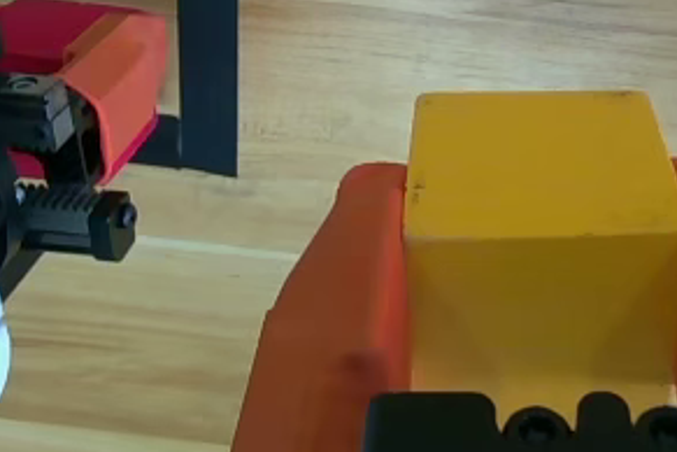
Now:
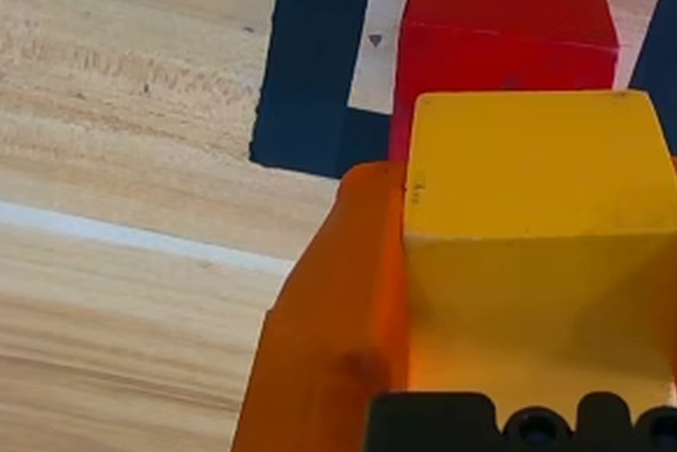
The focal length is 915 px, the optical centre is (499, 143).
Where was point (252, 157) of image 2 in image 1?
out of view
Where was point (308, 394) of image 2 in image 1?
on the gripper
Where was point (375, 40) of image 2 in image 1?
hidden
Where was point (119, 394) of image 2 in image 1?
out of view
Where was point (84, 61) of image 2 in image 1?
out of view
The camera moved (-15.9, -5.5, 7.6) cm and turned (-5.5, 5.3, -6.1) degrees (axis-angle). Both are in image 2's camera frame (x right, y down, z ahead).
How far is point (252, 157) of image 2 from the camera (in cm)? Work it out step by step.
Same point in image 1: out of view, so can't triangulate
Estimated depth ~ 22.0 cm
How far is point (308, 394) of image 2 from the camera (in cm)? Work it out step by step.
Same point in image 1: it moves with the camera, so can't triangulate
Estimated depth ~ 9.6 cm
